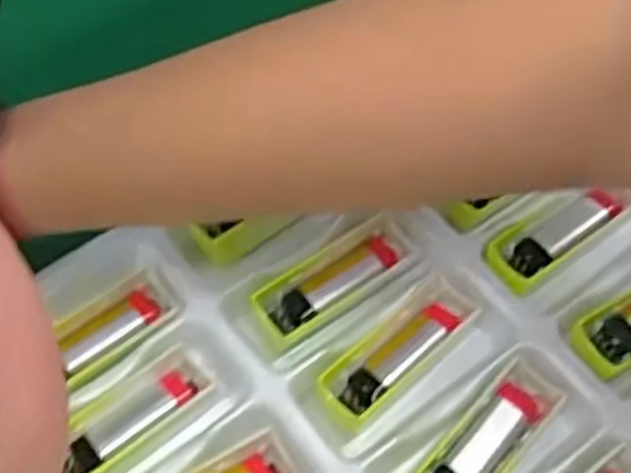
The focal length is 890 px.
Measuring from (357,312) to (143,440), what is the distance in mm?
113

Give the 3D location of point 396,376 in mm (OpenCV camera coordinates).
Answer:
(35, 61, 386)

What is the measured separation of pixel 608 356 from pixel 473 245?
0.077m

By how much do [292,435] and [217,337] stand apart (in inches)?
2.24

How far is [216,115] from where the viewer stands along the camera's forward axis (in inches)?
12.43

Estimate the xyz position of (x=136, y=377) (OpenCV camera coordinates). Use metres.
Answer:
(-0.078, 0.061, 0.380)

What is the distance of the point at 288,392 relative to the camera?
0.380m

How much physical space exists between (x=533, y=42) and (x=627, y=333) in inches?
6.70

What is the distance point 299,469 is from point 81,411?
97mm

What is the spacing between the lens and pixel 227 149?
0.319 metres

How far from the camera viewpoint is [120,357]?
38.7 cm

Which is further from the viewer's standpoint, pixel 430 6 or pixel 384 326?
pixel 384 326

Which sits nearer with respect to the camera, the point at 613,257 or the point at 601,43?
the point at 601,43

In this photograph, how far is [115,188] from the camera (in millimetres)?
321

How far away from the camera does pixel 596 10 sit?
0.293 meters

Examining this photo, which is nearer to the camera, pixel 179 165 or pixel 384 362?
pixel 179 165

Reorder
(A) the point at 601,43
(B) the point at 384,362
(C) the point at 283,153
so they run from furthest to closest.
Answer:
(B) the point at 384,362 > (C) the point at 283,153 > (A) the point at 601,43

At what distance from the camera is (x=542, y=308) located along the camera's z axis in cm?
41.4

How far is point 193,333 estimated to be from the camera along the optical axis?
1.298 feet

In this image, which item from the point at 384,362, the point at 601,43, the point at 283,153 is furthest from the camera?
the point at 384,362

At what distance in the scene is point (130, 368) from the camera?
0.384 m

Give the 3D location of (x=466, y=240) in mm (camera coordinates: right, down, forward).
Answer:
(71, 2, 422)

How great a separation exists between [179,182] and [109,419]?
0.381 ft
